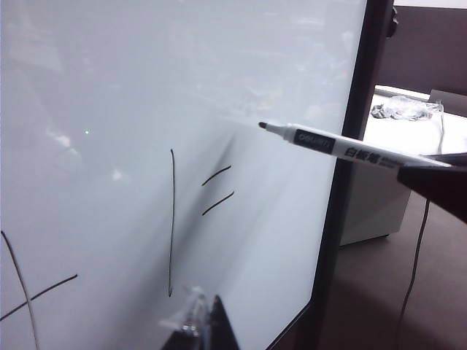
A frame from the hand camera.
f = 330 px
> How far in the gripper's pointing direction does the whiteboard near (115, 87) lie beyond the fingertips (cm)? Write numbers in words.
Eleven centimetres
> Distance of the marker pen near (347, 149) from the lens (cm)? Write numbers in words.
Twenty-three centimetres
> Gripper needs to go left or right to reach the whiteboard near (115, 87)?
Left
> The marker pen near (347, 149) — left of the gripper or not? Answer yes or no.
No
